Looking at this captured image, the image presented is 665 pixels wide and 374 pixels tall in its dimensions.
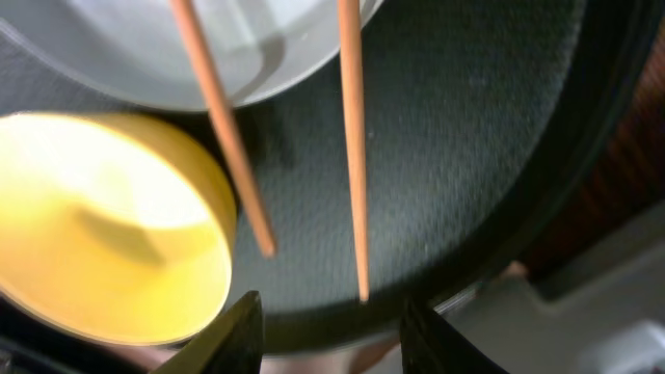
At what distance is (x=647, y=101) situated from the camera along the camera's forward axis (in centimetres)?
15.2

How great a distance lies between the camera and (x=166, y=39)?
14.7 centimetres

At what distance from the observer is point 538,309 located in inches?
6.68

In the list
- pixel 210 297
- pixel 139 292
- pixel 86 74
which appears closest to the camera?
pixel 86 74

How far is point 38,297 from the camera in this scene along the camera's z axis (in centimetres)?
16.7

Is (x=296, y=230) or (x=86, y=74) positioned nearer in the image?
(x=86, y=74)

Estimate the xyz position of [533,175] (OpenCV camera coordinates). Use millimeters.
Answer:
(99, -5, 163)

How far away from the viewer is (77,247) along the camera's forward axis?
0.609 ft

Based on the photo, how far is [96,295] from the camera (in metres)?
0.182

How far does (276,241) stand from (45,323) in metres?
0.196

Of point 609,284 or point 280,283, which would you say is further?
point 280,283

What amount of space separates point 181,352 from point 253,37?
126 mm

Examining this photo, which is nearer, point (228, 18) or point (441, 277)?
point (228, 18)

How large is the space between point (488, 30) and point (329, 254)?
13.8 centimetres

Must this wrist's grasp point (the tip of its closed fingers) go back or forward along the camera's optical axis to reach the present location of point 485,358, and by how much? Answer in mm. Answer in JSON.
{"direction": "back", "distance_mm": 34}

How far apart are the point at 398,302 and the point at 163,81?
17.1 centimetres

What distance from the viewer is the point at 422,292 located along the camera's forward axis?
0.195 m

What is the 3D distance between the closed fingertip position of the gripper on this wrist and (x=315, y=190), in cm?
9.2

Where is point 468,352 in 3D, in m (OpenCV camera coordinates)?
(0.026, 0.031, 0.062)

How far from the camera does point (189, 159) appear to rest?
5.60 inches

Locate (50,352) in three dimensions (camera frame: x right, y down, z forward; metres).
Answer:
(-0.203, 0.122, 0.244)

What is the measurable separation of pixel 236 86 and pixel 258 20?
0.029 metres

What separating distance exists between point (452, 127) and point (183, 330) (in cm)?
16.7

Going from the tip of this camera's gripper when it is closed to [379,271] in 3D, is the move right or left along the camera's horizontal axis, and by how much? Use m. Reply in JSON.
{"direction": "right", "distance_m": 0.030}

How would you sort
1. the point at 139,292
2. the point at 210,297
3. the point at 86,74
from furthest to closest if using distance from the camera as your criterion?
the point at 139,292 → the point at 210,297 → the point at 86,74

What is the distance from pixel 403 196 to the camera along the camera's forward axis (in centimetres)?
17.9

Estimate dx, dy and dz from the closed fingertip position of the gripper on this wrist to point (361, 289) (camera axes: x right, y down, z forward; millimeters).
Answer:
(20, 29, 114)
